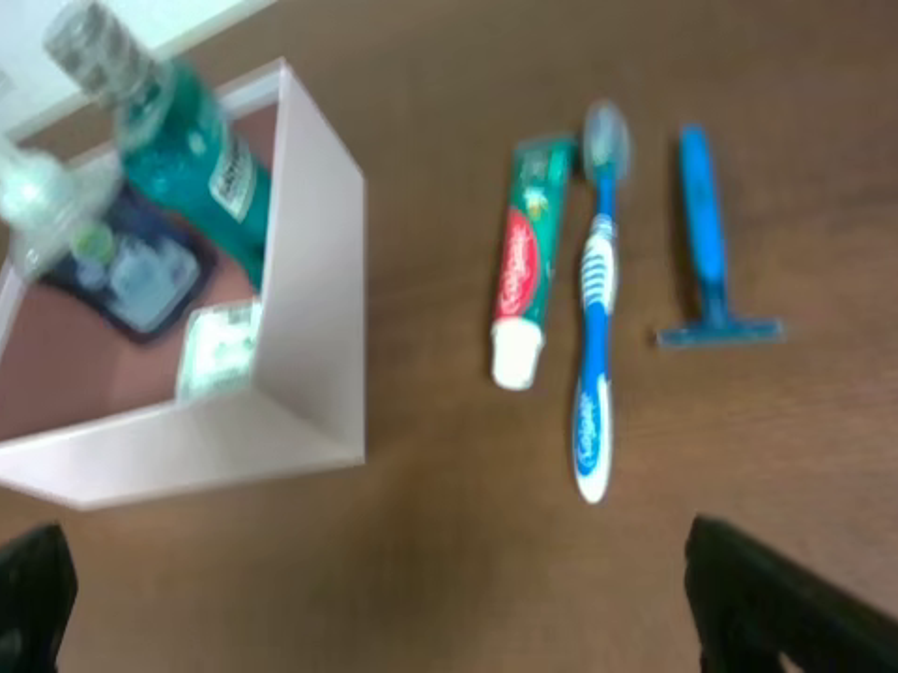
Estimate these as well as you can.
[request] For a two-finger grasp, how wide is the Colgate toothpaste tube at [541, 169]?
[reply] Approx. 2.3 centimetres
[request] Which is farther out, the blue-and-white toothbrush at [607, 137] or the blue razor at [719, 329]?
[reply] The blue-and-white toothbrush
